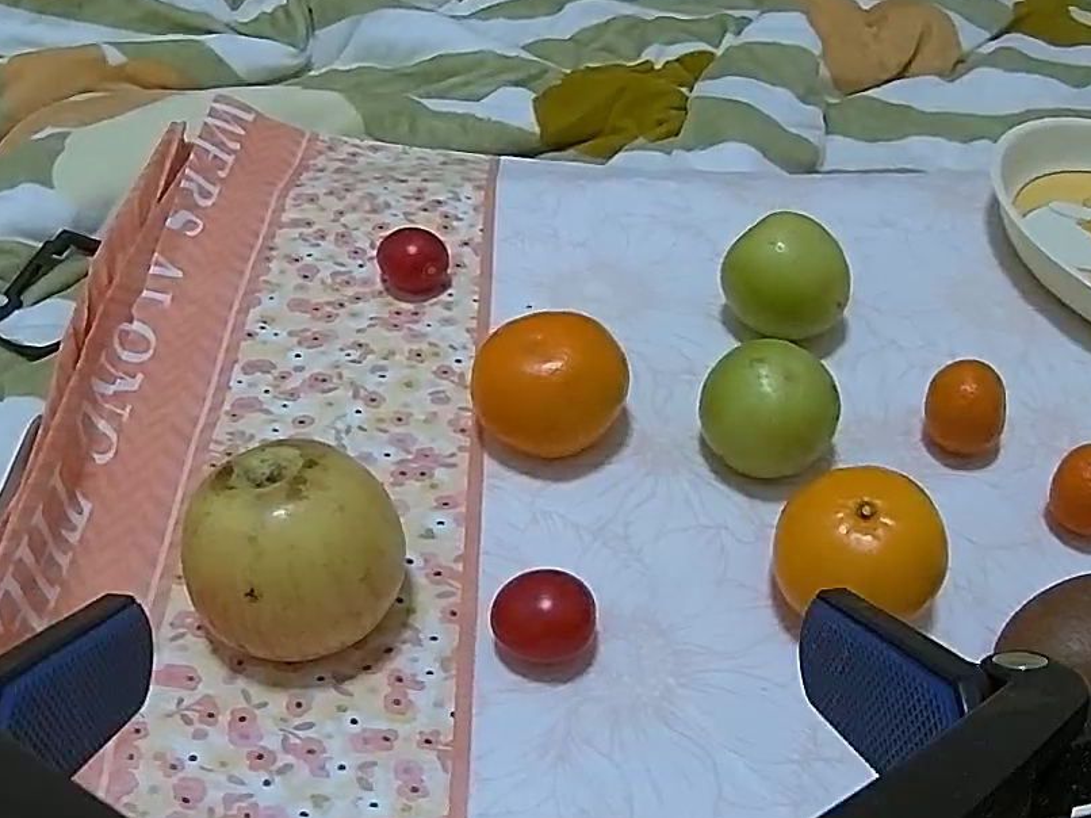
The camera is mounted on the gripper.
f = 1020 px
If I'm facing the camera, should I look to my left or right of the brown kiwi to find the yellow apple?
Right
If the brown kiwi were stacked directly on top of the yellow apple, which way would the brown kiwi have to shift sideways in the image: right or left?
Left
